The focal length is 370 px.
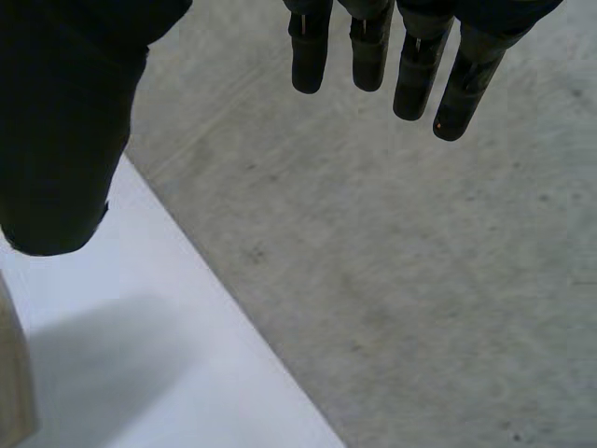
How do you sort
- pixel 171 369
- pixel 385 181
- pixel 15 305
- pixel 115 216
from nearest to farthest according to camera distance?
pixel 15 305, pixel 171 369, pixel 115 216, pixel 385 181

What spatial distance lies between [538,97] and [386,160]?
220 millimetres

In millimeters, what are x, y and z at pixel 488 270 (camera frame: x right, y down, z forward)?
(272, 69, 515)

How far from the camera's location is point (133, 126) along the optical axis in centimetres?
59.9

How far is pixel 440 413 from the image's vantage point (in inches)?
20.84

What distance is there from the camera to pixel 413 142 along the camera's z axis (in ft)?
1.734

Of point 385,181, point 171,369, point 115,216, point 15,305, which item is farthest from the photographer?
point 385,181

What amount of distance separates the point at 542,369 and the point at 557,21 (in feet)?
1.564

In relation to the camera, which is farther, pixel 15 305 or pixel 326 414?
pixel 326 414

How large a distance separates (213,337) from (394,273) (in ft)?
0.880

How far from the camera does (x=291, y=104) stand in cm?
55.6

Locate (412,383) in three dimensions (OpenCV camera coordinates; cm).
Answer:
(17.2, 23.7, 53.5)

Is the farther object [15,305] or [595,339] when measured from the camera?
[595,339]

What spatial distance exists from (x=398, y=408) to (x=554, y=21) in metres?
0.584

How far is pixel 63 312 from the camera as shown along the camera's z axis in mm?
283

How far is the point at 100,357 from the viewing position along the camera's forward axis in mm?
283

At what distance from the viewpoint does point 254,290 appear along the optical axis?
0.571 metres

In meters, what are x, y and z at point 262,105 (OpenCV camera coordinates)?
(-0.050, -0.176, 0.564)

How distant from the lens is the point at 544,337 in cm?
50.5

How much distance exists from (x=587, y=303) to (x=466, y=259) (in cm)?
16.6

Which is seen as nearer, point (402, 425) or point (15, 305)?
point (15, 305)

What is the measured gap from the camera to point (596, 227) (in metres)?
0.492

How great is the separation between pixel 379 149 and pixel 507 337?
322 mm
